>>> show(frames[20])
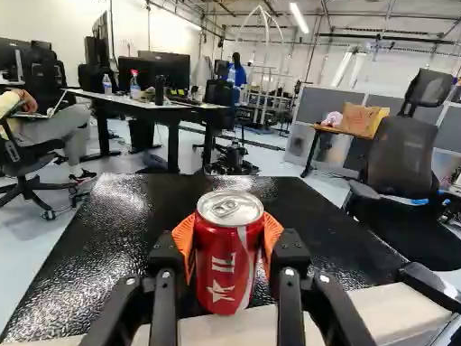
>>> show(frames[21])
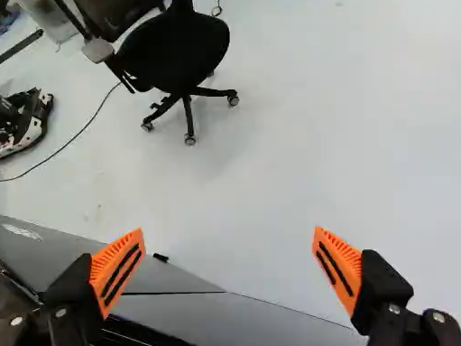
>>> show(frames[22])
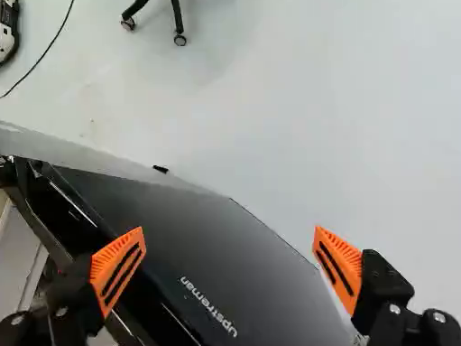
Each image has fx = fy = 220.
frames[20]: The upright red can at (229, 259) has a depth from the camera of 0.166 metres.
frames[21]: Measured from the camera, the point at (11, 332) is 0.088 metres away.
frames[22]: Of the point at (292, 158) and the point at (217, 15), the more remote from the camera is the point at (217, 15).
